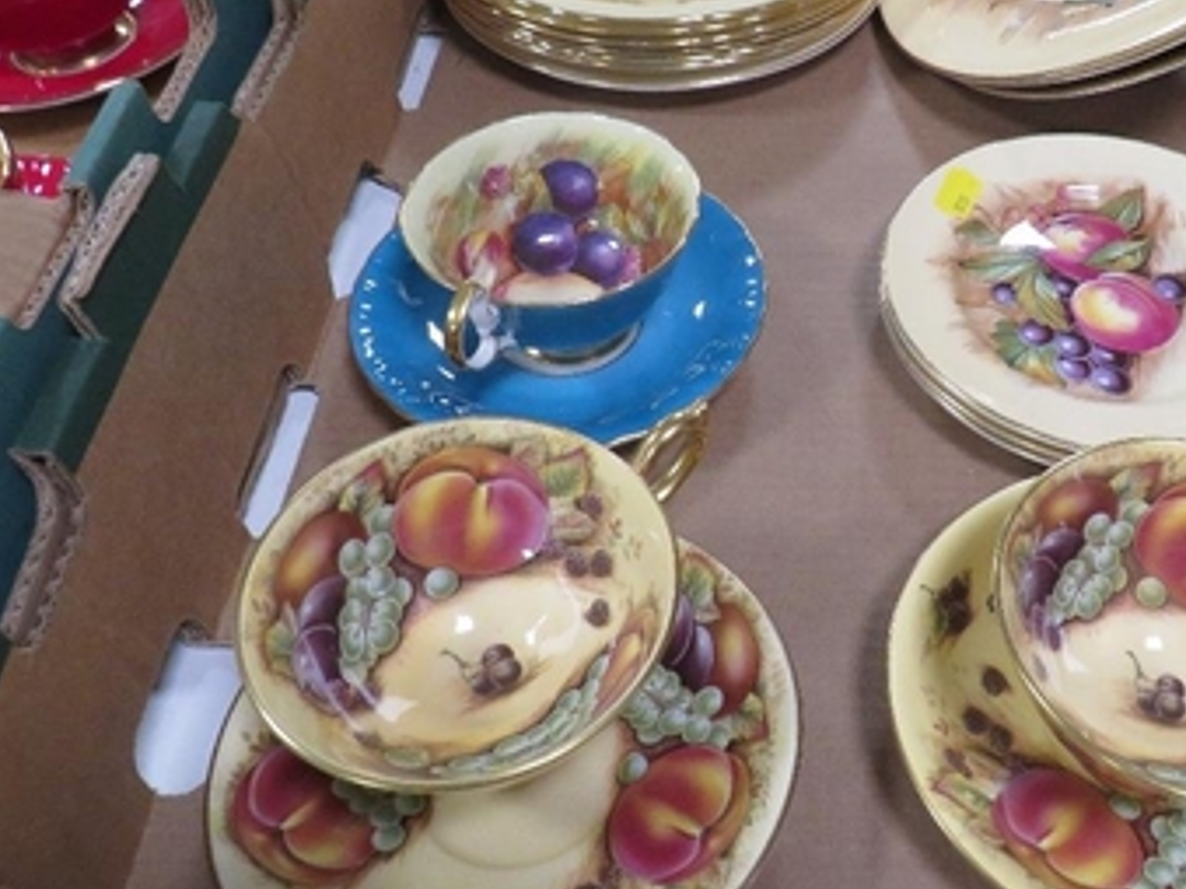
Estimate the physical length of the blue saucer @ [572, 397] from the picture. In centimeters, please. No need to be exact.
12 cm
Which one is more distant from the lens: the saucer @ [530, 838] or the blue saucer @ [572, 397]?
the blue saucer
